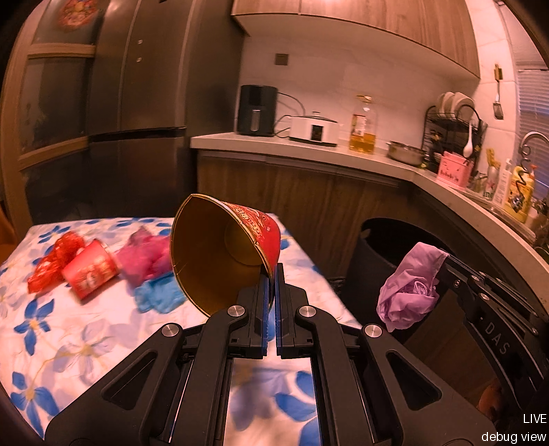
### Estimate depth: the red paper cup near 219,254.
about 164 millimetres

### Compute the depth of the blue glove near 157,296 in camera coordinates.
about 229 millimetres

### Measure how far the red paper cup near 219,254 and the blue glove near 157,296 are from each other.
about 142 millimetres

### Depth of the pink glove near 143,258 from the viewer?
about 232 millimetres

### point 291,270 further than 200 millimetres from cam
yes

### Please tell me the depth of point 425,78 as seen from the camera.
about 923 millimetres

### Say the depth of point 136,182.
about 835 millimetres

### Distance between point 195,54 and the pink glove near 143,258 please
about 870 millimetres

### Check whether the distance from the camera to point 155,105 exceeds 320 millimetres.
yes

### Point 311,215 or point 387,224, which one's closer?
point 387,224

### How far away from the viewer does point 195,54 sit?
about 632 millimetres

